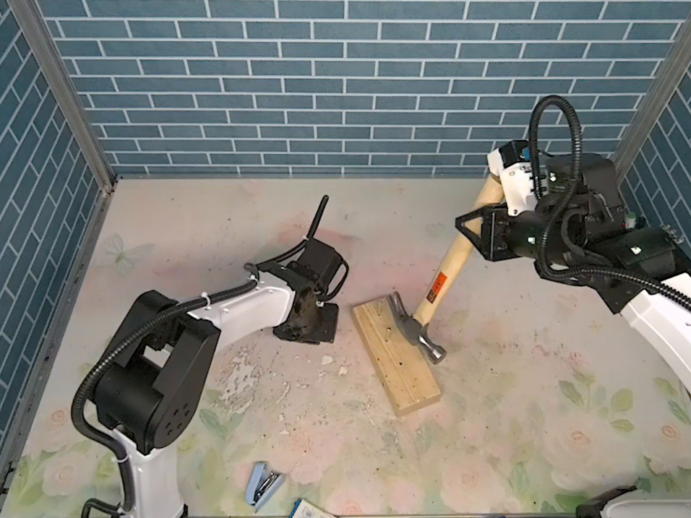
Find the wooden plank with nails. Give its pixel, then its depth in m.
(405, 368), 0.898 m
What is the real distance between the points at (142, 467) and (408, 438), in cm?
45.6
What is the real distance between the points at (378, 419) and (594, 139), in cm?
79.2
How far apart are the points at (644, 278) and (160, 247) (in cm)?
90.0
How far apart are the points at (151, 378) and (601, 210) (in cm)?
48.0
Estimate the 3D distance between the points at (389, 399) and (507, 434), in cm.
19.7
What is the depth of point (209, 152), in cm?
123.0
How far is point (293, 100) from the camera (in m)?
1.109
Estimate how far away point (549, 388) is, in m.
0.920
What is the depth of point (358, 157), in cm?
123.1
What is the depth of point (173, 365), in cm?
50.1
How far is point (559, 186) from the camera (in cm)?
55.8
